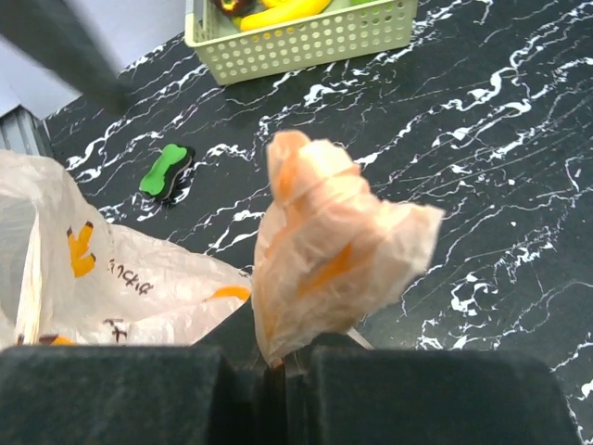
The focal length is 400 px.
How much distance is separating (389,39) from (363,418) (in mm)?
564

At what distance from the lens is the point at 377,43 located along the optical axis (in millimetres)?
527

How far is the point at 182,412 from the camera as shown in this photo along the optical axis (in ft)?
0.10

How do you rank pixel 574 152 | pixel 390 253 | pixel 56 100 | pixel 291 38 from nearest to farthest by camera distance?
pixel 390 253
pixel 574 152
pixel 291 38
pixel 56 100

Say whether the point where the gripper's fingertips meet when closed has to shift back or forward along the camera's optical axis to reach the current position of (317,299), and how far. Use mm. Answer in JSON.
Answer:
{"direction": "back", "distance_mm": 65}

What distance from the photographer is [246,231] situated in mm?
468

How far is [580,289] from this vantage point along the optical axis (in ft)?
1.24

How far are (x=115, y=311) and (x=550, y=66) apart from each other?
536 millimetres

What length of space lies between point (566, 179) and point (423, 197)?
0.473ft

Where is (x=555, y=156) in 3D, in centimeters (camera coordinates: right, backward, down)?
(27.7, -43.6, -7.1)

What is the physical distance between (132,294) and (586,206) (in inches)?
16.86

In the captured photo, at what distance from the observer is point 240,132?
1.746ft

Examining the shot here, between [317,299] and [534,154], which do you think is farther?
[534,154]

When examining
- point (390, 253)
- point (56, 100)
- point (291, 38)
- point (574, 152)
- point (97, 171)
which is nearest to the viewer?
point (390, 253)

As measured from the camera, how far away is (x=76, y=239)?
0.22 meters

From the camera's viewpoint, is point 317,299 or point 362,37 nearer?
point 317,299

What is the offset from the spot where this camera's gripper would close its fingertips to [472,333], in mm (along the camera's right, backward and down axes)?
(171, -229, 83)

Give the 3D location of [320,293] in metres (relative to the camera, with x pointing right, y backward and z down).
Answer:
(0.005, -0.083, 0.015)

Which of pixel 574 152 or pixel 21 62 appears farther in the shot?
pixel 21 62

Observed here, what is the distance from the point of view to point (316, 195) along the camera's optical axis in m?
0.08

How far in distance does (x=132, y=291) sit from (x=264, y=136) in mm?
322

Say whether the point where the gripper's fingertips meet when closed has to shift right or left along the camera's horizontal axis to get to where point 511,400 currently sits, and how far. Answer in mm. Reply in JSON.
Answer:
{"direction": "right", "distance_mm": 24}

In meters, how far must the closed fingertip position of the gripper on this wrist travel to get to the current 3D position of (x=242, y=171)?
0.37

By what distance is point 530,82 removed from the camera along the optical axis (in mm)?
480

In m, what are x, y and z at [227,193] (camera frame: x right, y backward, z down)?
(-0.086, -0.496, -0.036)

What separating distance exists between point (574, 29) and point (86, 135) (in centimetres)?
66.8

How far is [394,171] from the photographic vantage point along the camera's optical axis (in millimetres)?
465
